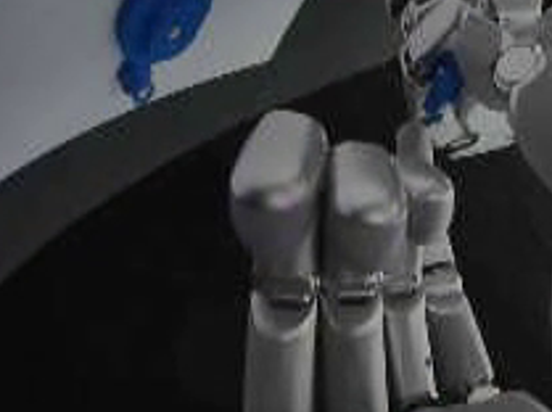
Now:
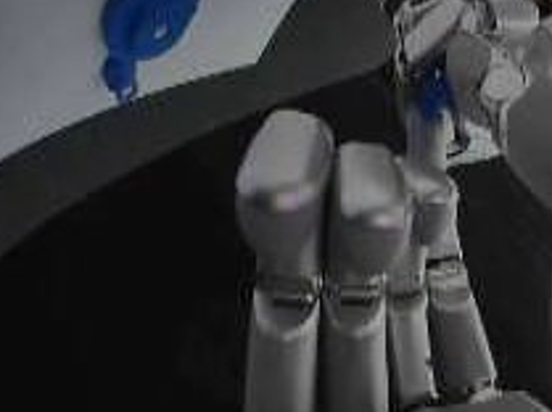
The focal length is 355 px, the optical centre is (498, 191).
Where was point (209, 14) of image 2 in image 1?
[222, 13]
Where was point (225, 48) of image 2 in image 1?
[238, 47]
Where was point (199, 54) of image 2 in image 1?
[213, 53]
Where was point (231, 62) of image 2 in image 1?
[244, 60]
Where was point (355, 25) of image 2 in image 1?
[367, 17]
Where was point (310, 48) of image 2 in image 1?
[323, 43]
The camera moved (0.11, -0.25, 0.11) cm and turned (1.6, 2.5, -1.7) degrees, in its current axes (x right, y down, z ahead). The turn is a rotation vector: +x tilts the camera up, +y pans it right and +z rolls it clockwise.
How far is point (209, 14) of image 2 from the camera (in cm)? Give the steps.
In image 1: (222, 13)
Lens distortion: too large to triangulate
Estimated depth ≈ 18.9 cm
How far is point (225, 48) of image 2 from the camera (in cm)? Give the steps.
In image 1: (238, 47)
Lens distortion: too large to triangulate
Estimated depth ≈ 23.7 cm
